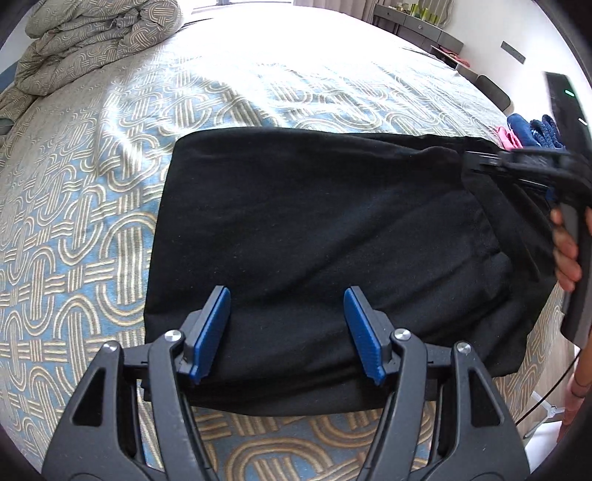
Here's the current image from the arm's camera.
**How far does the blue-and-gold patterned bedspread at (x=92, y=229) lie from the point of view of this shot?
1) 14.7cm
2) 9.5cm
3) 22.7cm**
1)

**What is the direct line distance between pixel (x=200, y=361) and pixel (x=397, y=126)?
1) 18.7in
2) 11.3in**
2)

